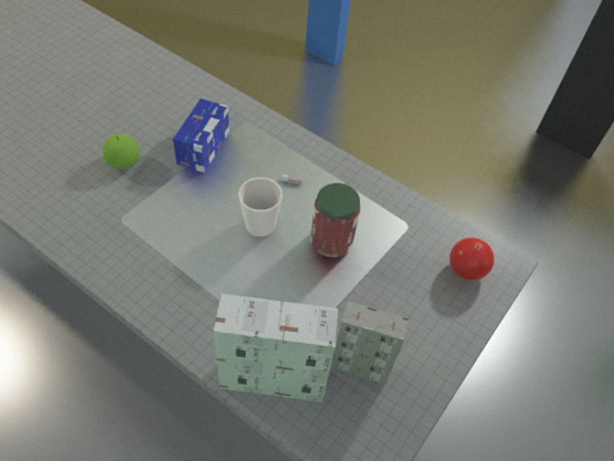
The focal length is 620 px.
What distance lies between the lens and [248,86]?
7.847ft

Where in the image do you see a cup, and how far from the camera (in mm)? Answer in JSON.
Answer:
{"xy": [260, 199], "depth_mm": 1212}

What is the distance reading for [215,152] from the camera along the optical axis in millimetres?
1324

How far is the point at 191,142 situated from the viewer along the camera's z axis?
124.3 cm

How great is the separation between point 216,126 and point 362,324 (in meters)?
0.574

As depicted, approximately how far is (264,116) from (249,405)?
0.680 m

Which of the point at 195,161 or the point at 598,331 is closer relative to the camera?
the point at 195,161

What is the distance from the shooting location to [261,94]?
7.771ft

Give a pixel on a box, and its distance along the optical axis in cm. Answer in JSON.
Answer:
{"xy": [368, 342], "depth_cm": 94.7}

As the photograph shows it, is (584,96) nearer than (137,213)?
No

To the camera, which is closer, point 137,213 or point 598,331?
point 137,213

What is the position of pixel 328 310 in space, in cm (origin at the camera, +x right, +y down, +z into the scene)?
(3.1, 11.5, 88.7)

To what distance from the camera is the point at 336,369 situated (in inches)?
41.53

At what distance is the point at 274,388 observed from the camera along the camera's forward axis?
995 millimetres

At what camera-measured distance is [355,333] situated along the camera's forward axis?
0.936 meters

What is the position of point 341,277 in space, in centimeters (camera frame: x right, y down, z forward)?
(6.4, 8.9, 116.7)

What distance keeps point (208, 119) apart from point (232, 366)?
0.565 meters

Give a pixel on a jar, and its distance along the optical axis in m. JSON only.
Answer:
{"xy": [334, 219], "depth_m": 1.098}

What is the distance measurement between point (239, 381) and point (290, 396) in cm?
8.9

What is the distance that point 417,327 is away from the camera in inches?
43.89
